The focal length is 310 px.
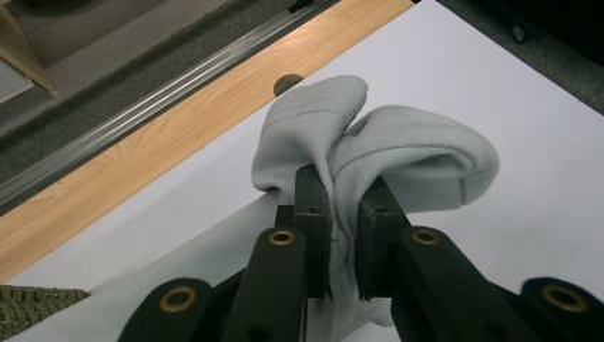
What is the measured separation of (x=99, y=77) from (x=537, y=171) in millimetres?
1402

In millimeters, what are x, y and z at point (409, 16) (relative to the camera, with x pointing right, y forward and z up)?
(156, 447, 225)

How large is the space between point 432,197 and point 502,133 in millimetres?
306

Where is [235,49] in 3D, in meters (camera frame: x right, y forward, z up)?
(-0.263, 1.218, 0.482)

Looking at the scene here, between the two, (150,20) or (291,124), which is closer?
(291,124)

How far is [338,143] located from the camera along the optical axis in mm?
105

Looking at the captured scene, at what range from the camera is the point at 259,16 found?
1308mm

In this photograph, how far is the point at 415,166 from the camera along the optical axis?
0.360ft

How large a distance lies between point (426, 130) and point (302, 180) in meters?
0.04

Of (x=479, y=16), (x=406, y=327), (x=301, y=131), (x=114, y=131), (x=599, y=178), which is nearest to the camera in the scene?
(x=406, y=327)

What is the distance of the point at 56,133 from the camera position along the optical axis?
113.5 centimetres

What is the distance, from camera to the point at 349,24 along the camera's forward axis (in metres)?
0.47

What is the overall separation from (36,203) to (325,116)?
45.2cm

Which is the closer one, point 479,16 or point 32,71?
point 32,71

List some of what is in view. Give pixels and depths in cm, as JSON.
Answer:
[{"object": "cloth", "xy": [399, 153], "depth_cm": 9.4}]

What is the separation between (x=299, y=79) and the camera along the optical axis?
17.26 inches

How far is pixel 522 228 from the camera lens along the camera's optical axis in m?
0.32

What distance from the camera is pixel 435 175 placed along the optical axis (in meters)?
0.11
